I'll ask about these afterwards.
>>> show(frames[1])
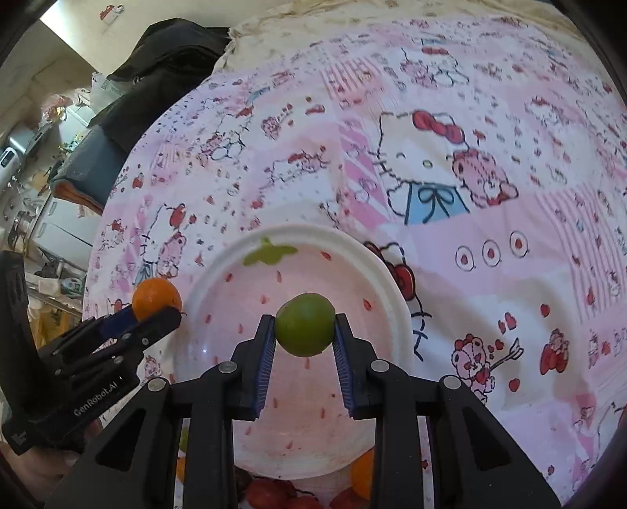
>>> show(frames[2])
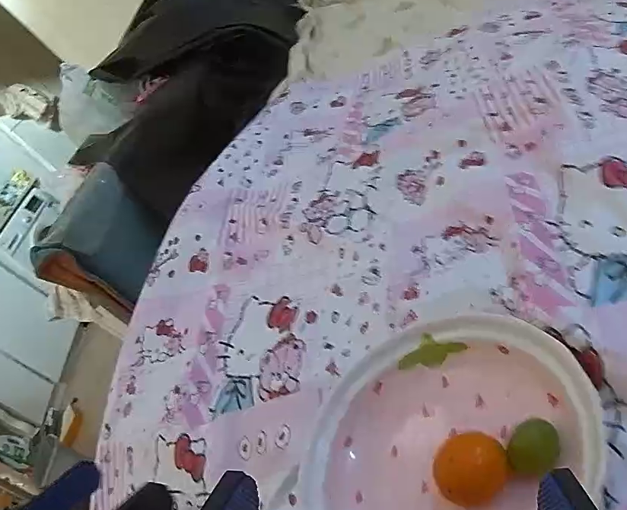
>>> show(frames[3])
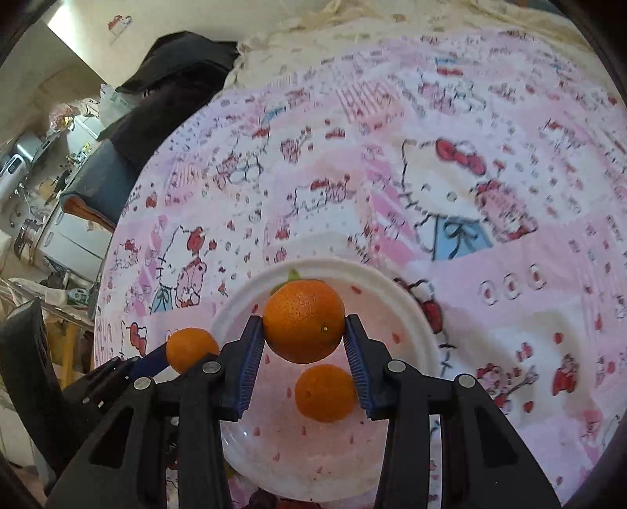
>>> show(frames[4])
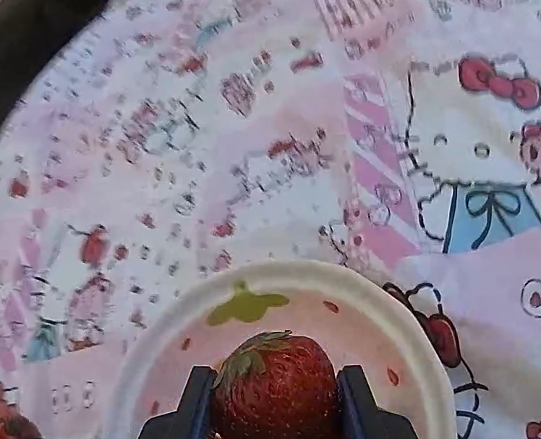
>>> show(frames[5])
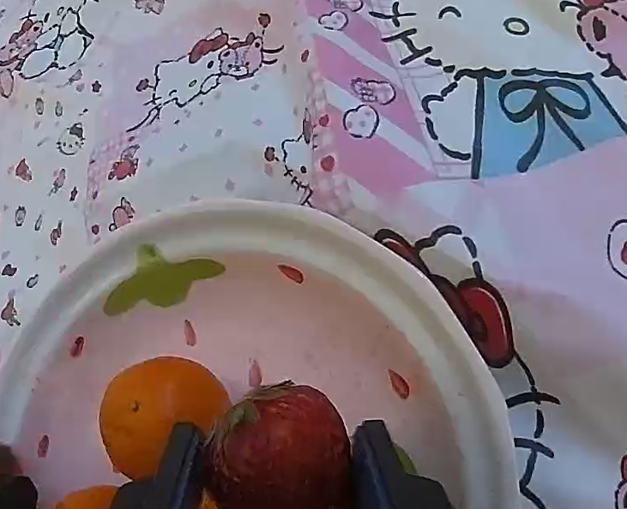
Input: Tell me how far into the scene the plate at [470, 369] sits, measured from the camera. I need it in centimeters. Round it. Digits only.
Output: 12
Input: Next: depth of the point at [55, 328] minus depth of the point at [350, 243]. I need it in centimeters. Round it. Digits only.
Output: 4
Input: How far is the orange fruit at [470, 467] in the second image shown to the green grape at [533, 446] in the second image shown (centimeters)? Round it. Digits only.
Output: 4
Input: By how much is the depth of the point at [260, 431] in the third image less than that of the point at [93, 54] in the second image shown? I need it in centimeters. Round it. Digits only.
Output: 131
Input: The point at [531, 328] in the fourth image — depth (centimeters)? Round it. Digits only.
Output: 16
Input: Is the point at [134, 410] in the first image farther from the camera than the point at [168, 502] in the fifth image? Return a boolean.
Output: false
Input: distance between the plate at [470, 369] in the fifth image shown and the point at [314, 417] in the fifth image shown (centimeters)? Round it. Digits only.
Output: 4
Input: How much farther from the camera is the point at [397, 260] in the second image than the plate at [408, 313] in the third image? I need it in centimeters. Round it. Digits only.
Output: 24
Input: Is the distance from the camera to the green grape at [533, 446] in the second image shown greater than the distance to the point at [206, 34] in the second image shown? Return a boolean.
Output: false
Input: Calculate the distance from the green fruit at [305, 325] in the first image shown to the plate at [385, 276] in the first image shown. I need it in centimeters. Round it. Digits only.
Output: 7
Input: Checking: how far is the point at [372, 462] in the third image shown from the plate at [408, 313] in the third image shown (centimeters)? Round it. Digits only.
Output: 11
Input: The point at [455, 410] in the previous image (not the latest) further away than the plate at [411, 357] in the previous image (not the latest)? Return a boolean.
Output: false
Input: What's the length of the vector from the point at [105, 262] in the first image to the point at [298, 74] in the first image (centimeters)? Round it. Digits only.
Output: 45
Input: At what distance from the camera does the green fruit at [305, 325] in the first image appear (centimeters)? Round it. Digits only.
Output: 11
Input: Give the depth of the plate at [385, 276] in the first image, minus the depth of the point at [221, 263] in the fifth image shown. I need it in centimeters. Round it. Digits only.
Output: -3
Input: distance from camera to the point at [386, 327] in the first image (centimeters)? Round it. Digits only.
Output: 14
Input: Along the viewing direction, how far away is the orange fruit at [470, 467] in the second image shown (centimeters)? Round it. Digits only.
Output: 22
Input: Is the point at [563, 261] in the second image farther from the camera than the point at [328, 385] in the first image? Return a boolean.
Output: true
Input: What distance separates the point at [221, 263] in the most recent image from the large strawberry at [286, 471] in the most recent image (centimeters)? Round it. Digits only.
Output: 9
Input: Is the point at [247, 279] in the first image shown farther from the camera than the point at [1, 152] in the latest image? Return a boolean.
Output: false
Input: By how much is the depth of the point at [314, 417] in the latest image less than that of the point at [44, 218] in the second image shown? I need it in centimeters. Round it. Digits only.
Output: 255
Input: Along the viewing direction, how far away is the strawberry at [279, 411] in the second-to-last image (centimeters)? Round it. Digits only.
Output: 10
